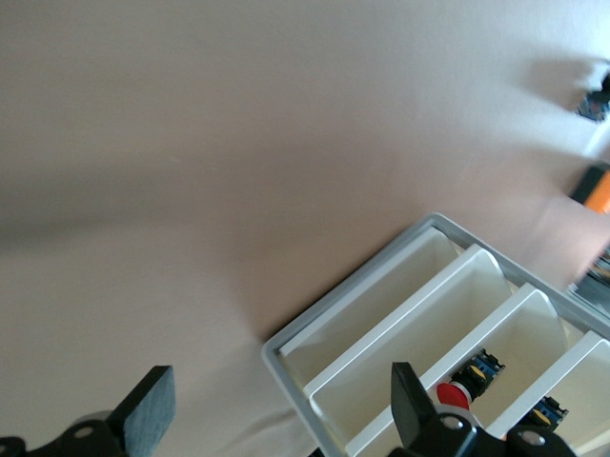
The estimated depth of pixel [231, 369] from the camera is 447 mm.
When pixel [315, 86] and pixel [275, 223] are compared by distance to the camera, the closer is pixel [315, 86].
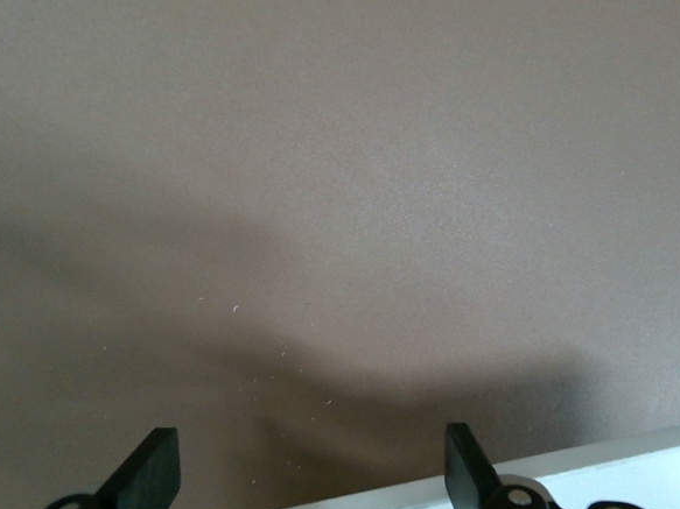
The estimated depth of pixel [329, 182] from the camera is 205 mm.
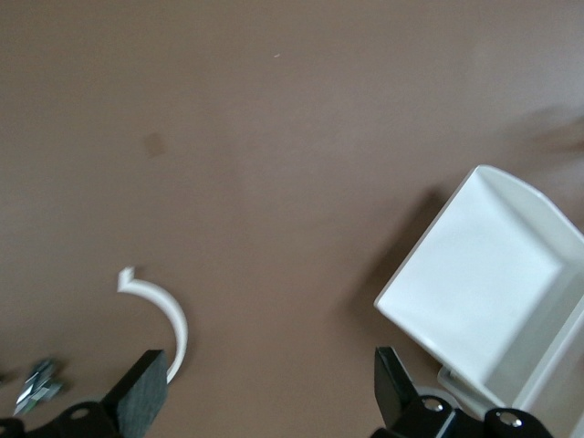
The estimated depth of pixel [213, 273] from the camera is 496 mm.
